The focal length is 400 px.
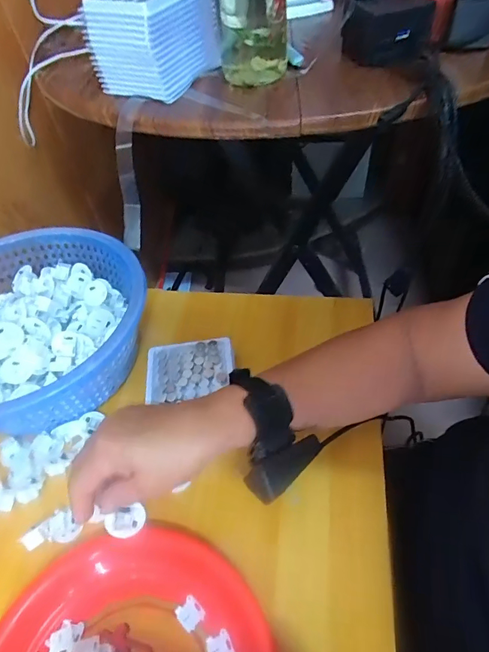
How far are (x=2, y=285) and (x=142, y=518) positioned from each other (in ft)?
1.279

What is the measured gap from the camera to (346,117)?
417mm

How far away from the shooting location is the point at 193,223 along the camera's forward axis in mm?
1381

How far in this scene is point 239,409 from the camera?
12.46 inches

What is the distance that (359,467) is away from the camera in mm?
389

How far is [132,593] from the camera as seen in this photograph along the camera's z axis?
334 millimetres

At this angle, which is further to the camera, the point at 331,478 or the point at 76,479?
the point at 331,478

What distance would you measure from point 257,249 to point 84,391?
1.065m

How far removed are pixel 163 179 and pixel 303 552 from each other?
1.163m

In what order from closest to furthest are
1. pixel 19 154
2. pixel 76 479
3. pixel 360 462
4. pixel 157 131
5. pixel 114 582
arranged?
pixel 76 479 → pixel 114 582 → pixel 360 462 → pixel 157 131 → pixel 19 154

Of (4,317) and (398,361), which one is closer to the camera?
(398,361)

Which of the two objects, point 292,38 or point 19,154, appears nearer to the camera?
point 292,38

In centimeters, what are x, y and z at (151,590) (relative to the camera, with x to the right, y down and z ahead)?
(-8.1, 23.1, 33.4)

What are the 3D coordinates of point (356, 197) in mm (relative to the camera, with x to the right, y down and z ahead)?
(415, -468, 1529)

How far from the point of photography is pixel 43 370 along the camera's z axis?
0.442 metres

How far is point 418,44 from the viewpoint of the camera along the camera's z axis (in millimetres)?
464

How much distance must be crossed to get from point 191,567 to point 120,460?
0.438 ft

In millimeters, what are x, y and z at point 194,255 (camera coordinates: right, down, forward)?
(-170, -237, 1408)

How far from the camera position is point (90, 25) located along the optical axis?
45.6 cm

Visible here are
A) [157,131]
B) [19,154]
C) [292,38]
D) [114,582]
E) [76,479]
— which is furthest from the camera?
[19,154]

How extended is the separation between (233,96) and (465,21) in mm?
258

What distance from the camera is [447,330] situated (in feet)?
1.043

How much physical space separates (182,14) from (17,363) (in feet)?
1.382
